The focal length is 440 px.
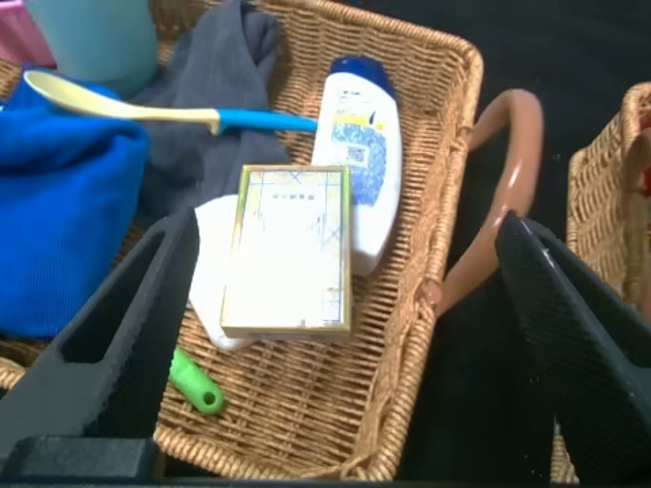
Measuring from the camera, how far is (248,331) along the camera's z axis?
0.649 ft

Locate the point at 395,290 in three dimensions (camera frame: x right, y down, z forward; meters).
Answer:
(0.041, 0.028, 0.264)

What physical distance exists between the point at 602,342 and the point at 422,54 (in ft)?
0.88

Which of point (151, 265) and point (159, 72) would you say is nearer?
point (151, 265)

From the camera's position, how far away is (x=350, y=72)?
0.29 meters

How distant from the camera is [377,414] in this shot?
0.19 m

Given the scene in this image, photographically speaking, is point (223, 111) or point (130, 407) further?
point (223, 111)

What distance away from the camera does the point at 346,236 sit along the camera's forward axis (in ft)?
0.70

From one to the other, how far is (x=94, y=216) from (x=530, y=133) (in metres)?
0.20

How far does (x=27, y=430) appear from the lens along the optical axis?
0.232ft

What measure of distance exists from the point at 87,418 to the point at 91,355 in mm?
22

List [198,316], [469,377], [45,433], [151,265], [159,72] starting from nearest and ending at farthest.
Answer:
1. [45,433]
2. [151,265]
3. [198,316]
4. [469,377]
5. [159,72]

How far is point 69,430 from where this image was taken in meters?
0.07

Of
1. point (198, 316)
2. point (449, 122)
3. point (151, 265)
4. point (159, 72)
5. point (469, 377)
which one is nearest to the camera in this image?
point (151, 265)

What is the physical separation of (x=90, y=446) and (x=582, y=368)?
9.4cm

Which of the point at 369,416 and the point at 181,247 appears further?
the point at 369,416

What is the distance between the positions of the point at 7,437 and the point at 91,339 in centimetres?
2.5

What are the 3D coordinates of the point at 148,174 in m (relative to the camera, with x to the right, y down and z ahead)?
(-0.107, -0.042, 0.263)

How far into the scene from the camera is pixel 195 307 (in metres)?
0.23

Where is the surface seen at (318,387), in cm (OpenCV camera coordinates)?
(-0.4, 7.6, 23.4)

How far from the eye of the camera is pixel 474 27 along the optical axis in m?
0.40

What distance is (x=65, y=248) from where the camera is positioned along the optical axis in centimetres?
20.7
